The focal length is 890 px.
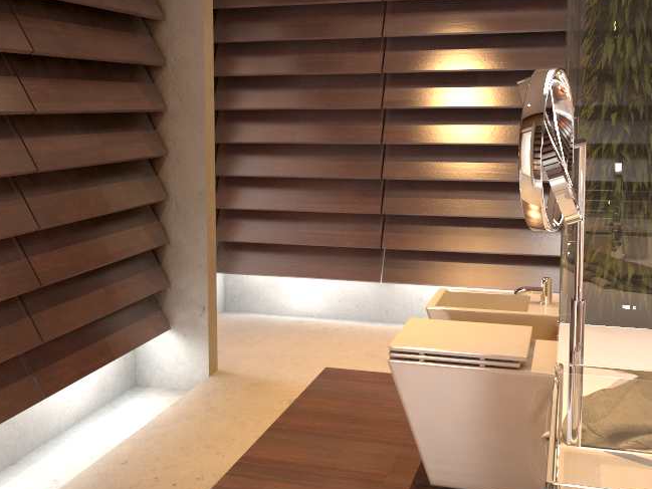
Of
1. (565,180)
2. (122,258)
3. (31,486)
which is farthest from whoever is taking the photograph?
(122,258)

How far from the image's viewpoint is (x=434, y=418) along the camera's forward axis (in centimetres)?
258

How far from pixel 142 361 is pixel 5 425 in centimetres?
96

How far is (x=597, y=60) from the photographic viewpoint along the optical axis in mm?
2178

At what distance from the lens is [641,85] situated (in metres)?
2.16

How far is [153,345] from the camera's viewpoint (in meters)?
3.89

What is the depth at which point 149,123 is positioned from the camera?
3.71m

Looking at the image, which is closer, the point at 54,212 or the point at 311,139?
the point at 54,212

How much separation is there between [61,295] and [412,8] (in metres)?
2.57

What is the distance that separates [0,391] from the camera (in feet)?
9.00

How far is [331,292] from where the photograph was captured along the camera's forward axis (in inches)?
204

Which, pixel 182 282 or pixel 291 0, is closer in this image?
pixel 182 282

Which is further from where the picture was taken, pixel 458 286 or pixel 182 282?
pixel 458 286

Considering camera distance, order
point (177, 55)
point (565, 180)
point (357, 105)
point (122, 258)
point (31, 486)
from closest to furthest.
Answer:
point (565, 180) < point (31, 486) < point (122, 258) < point (177, 55) < point (357, 105)

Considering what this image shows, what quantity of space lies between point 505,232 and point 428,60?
987 millimetres

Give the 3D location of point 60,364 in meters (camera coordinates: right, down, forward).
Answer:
(-0.92, 0.42, 3.07)

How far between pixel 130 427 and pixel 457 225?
7.13ft

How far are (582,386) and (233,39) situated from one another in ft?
13.2

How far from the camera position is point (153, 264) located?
3.77 meters

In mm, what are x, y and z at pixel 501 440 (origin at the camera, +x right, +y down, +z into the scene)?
(483, 539, 2540)

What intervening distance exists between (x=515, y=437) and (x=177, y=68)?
2052 millimetres

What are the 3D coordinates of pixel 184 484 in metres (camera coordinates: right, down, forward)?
(-0.44, 0.74, 2.76)

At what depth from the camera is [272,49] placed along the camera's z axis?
495 centimetres
